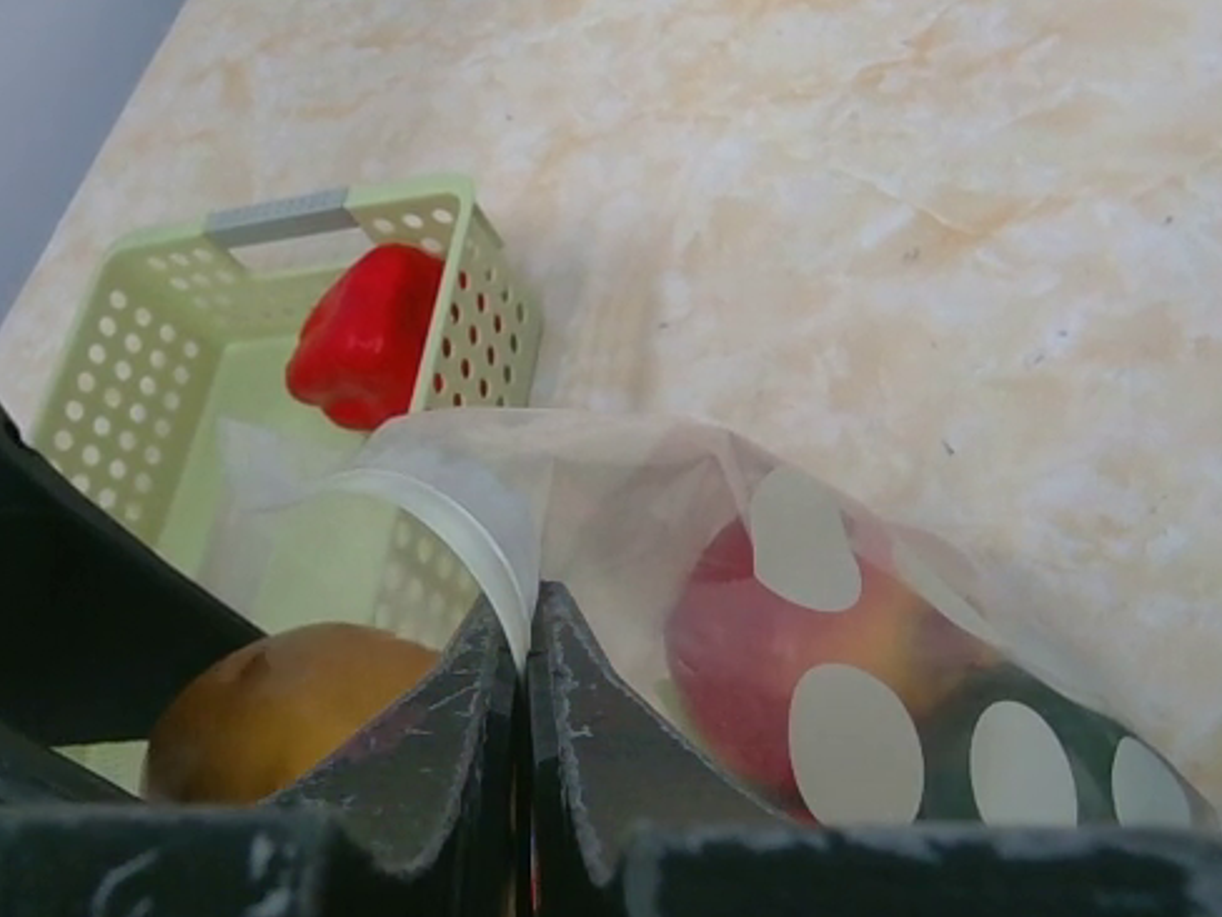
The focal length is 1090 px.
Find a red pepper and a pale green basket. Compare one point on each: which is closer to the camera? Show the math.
Red pepper: pixel (354, 367), depth ≈ 42.8 cm
Pale green basket: pixel (191, 321), depth ≈ 54.5 cm
Depths: 42.8 < 54.5
Answer: red pepper
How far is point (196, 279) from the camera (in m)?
0.52
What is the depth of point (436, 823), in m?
0.07
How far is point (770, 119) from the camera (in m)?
0.47
